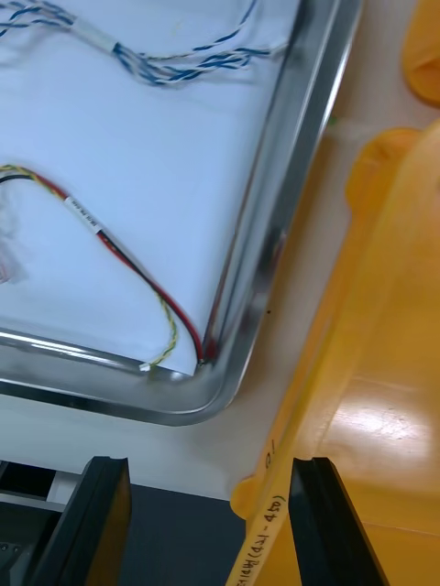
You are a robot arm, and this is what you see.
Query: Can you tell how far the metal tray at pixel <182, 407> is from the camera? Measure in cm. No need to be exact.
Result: Approx. 22 centimeters.
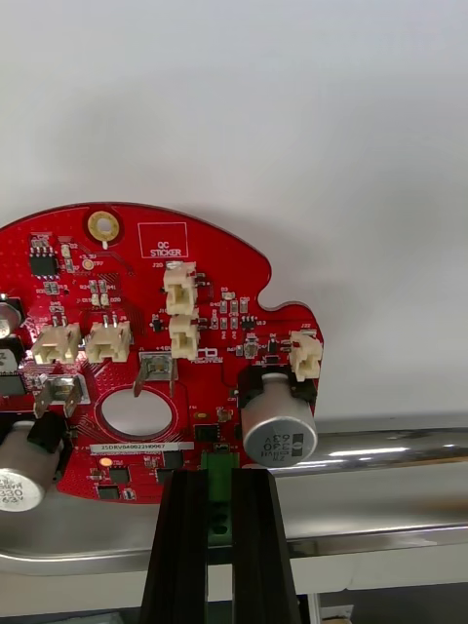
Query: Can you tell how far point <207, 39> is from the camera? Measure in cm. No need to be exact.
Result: Approx. 9 centimeters.
